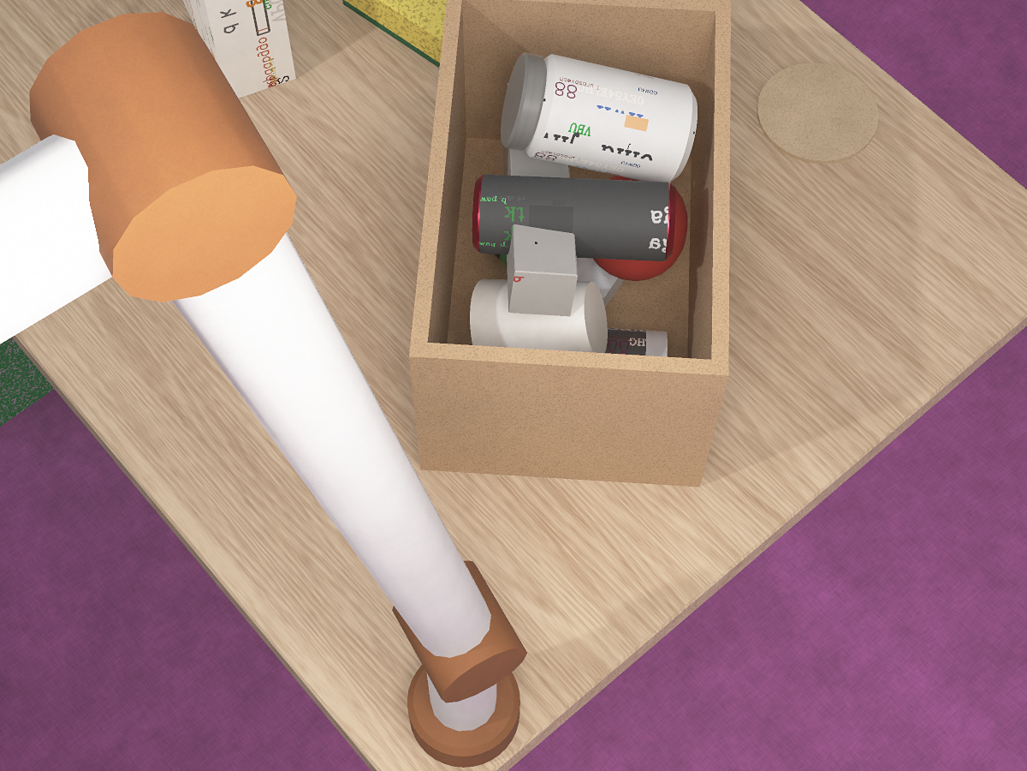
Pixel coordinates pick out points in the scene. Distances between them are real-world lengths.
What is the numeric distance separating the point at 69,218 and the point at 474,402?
65.0cm

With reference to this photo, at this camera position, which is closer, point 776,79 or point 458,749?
point 458,749

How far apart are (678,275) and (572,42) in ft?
0.632

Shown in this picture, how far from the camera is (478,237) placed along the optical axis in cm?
111.3

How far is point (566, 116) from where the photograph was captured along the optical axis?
3.622ft

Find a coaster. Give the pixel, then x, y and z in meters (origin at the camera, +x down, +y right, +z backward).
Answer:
(817, 113), at (-0.218, 0.244, -1.342)

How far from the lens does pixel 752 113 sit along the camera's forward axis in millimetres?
1346

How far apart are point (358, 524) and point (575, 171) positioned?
64.8 centimetres

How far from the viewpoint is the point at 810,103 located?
1.347 metres

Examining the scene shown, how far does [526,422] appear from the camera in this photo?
1121mm

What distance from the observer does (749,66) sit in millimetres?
1368

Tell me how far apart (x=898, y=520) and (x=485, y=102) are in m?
1.137

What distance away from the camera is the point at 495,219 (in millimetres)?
1106

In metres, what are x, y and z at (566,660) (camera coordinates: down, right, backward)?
(0.186, 0.036, -1.135)

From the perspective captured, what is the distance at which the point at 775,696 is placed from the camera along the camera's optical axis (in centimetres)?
210.1

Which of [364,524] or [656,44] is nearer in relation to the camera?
[364,524]

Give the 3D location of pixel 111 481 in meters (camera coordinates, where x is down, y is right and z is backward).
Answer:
(0.128, -0.535, -2.230)

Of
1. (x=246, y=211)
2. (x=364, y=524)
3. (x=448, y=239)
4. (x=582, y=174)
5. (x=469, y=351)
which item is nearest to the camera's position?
(x=246, y=211)
